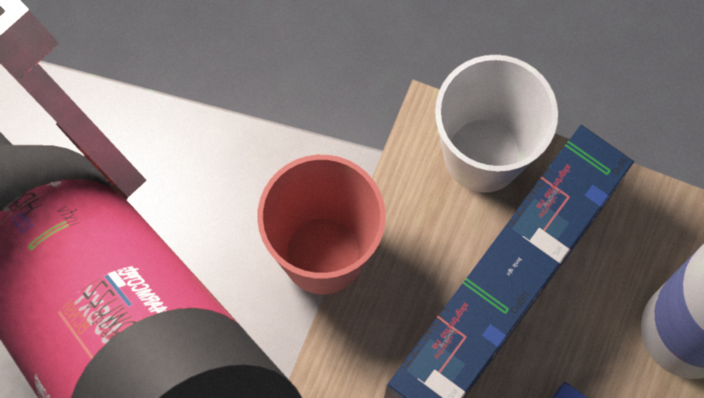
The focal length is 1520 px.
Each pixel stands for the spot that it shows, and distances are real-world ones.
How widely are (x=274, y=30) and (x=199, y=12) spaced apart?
0.085 m

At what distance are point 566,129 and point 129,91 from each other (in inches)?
30.86

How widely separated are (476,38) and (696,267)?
91.4 cm

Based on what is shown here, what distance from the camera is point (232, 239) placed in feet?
3.020

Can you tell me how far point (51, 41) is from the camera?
22.75 inches

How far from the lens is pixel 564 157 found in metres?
0.851

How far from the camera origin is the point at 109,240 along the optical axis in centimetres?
58.0

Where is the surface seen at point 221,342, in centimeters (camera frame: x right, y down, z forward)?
(-4.5, 5.0, 52.4)

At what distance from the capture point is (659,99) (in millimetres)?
1646

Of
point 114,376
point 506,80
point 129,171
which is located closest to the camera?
point 114,376

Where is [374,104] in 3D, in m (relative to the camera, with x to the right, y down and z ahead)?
(0.024, -0.103, 1.642)

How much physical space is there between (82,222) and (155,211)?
33.4 centimetres

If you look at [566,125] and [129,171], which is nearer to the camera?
[129,171]

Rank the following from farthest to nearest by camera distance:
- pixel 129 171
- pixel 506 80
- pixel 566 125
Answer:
pixel 566 125 > pixel 506 80 > pixel 129 171

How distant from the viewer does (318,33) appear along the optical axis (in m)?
1.663

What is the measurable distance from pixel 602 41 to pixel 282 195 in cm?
88.1

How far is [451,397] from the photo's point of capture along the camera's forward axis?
0.815 meters

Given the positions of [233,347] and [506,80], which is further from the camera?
[506,80]

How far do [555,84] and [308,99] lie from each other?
269mm

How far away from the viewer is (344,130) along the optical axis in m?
1.633

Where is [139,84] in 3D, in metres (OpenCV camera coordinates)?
(-0.230, -0.124, 1.645)

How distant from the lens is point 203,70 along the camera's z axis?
5.414 ft

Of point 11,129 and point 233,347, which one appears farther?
point 11,129
